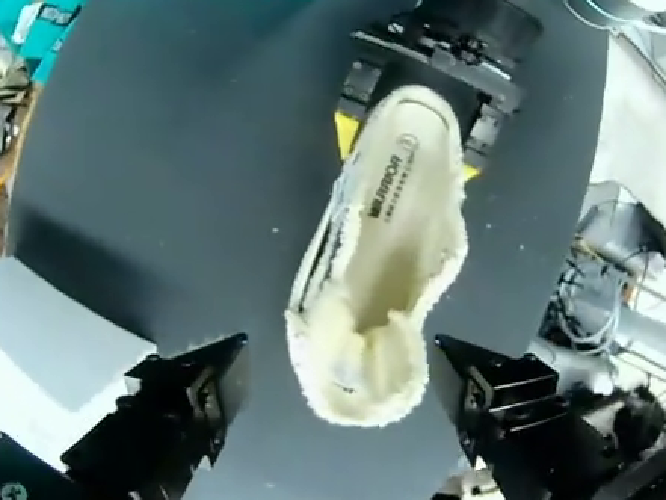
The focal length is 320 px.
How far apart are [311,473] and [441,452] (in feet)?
0.50

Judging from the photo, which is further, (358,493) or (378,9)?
(358,493)

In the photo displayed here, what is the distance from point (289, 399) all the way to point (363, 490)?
0.563 ft

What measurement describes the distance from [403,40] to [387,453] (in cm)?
39.7

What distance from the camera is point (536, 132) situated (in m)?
0.25

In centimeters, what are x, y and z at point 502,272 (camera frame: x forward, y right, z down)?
(27.3, 16.0, 2.4)

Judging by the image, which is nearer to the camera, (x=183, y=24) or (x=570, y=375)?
(x=183, y=24)

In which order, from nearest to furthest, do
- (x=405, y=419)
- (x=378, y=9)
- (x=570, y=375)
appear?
(x=378, y=9)
(x=405, y=419)
(x=570, y=375)

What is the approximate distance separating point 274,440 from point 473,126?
14.17 inches

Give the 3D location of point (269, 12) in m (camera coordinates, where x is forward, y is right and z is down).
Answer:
(0.241, -0.063, -0.227)

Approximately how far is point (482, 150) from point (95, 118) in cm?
38.8

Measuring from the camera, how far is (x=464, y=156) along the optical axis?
0.22 m

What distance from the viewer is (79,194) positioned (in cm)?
27.0

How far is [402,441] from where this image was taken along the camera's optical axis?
302 mm

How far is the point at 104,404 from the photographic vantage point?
0.640ft

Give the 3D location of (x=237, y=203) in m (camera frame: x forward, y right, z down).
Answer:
(0.269, -0.083, -0.040)

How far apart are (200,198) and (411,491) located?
42.4 centimetres

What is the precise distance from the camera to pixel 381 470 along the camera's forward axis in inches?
12.16

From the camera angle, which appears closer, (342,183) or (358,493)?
(342,183)

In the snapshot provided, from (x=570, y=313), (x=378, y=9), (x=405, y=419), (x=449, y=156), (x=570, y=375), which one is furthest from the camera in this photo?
(x=570, y=313)

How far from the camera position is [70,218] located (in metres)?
0.27

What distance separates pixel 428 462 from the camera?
308 millimetres

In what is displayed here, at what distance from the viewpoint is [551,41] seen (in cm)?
23.5
